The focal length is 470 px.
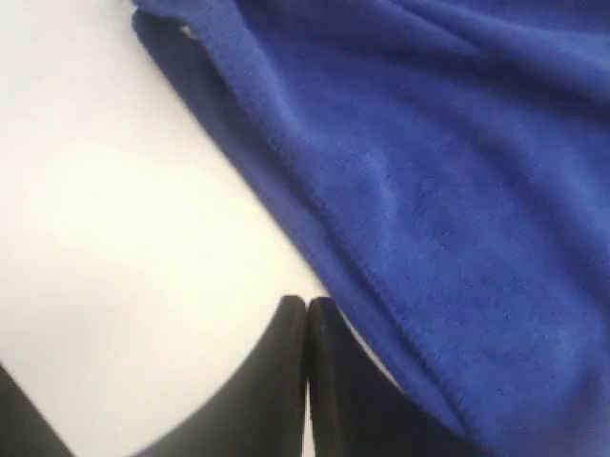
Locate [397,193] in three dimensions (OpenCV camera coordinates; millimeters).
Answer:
(44, -7, 220)

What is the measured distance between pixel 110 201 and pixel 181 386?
9.7 centimetres

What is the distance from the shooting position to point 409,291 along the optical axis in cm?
21.7

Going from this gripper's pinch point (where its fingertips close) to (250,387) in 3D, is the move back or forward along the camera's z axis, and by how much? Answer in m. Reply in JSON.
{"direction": "back", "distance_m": 0.044}

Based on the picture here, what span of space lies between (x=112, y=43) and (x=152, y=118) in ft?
0.148

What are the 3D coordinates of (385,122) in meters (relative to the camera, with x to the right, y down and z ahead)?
(0.039, -0.041, 0.224)

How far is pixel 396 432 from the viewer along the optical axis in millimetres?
64

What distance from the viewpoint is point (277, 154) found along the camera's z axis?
0.735 feet

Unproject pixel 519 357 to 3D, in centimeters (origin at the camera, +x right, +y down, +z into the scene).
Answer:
(9.5, 6.6, 20.9)

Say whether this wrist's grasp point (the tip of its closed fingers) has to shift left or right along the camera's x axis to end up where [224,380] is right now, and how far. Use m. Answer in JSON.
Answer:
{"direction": "left", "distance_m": 0.039}

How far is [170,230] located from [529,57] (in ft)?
0.613

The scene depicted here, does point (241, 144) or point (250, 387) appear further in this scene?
point (241, 144)

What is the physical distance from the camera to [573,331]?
20.6cm

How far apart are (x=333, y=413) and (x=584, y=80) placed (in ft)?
0.676

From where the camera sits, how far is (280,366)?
8.3 cm

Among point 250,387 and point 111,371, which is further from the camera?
point 111,371

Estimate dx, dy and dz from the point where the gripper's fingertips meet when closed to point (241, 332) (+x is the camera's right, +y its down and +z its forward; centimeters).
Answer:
(-3.1, 2.6, 10.4)

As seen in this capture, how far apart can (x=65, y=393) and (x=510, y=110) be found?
249 millimetres

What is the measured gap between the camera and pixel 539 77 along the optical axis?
21.4cm

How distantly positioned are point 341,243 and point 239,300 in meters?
0.056

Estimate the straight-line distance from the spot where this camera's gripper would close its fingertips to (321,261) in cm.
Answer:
10.3

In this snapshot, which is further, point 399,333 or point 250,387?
point 399,333

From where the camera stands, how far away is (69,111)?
0.242 metres

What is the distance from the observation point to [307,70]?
230mm

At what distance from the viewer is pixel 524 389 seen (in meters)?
0.209
